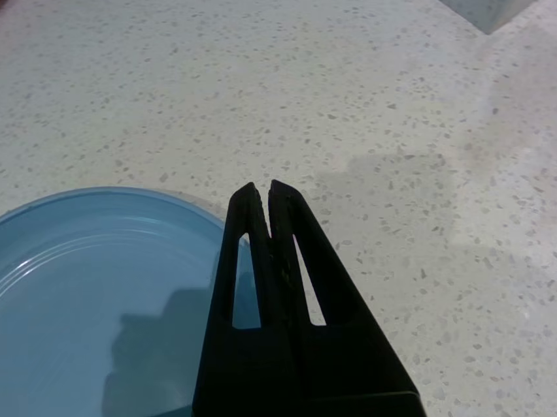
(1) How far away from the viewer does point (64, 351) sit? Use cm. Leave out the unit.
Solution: 18.5
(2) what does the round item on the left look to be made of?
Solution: Plastic, by the look of it
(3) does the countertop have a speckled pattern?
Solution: Yes, the countertop is covered in small speckles.
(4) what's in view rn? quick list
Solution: A blue round plate or lid, a speckled countertop, the black gripper fingers, and the corner of a grey object at the top right.
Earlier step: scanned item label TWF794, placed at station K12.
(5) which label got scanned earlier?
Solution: TWF794
